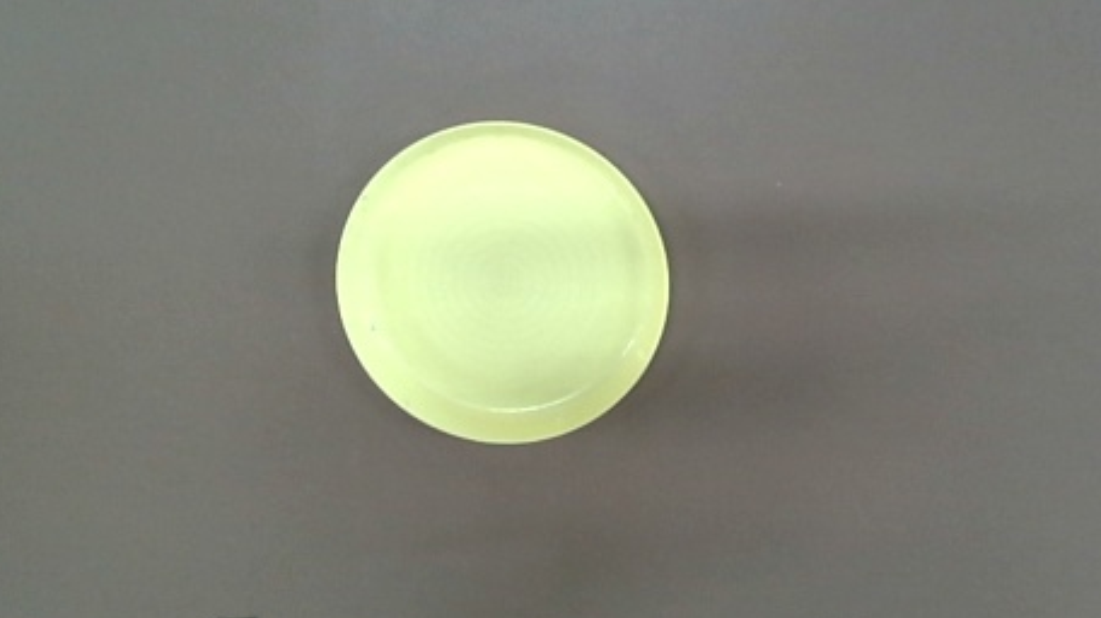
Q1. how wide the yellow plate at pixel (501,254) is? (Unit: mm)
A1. approximately 187 millimetres

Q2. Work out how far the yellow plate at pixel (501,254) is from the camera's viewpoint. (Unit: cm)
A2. approximately 52.9 centimetres

